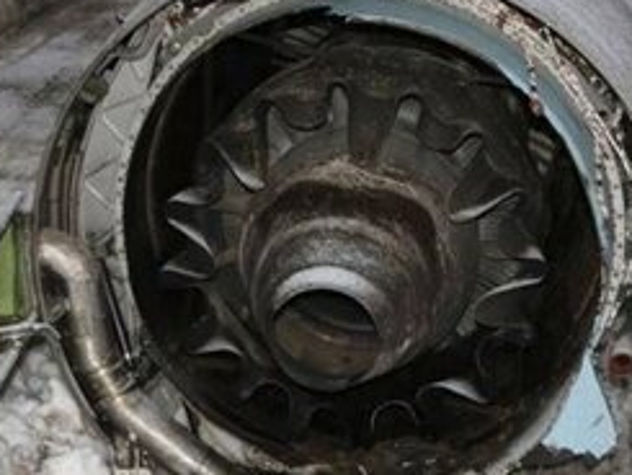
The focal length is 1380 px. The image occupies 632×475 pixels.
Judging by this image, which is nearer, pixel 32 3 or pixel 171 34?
pixel 171 34

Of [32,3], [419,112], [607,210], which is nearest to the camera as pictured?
[607,210]

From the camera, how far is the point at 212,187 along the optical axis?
5.98m

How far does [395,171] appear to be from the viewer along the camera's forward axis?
5.60m

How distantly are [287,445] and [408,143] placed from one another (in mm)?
1315

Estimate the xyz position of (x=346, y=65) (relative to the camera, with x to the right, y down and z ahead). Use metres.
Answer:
(0.13, -0.75, 6.01)

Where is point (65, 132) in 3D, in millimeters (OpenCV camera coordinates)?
(-916, -389, 5201)

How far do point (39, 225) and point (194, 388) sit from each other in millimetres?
891

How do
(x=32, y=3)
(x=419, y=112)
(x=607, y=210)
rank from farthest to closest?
(x=32, y=3), (x=419, y=112), (x=607, y=210)

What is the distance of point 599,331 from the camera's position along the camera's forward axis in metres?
4.97

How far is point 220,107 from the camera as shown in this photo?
21.8 feet

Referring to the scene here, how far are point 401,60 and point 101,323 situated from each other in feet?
5.73

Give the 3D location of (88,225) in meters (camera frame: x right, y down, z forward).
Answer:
(-0.86, -0.05, 5.38)

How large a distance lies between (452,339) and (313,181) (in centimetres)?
106

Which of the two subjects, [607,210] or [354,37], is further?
[354,37]

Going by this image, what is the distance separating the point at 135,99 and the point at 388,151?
1.12 metres

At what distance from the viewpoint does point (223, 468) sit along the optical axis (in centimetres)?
538

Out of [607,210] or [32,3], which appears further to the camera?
[32,3]

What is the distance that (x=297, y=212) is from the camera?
5372 millimetres

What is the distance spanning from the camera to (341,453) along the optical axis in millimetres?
5541

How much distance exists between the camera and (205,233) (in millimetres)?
5935

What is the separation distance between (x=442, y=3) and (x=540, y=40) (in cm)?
36

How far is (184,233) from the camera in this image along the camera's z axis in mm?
5885
